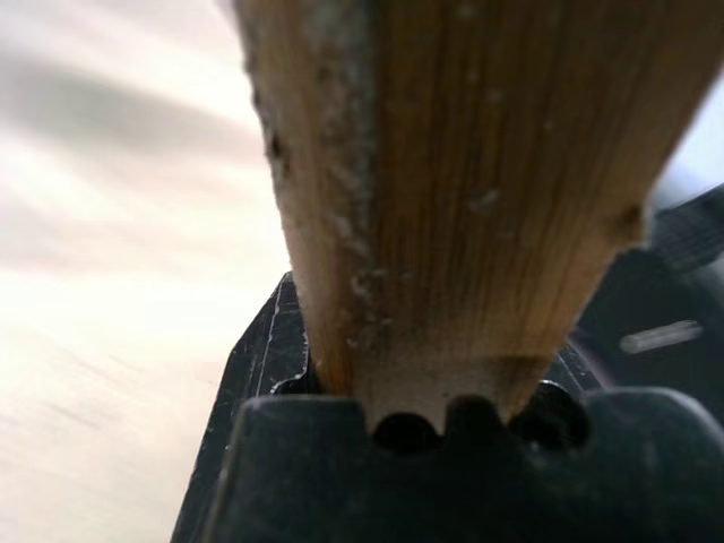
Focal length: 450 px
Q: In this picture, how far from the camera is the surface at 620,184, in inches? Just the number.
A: 2.1
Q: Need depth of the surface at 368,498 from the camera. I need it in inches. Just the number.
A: 2.1
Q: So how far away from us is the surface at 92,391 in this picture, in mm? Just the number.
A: 144
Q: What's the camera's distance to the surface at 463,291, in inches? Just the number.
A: 2.4
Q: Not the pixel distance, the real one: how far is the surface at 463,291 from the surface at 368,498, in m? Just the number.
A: 0.029
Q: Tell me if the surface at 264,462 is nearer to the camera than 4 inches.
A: yes
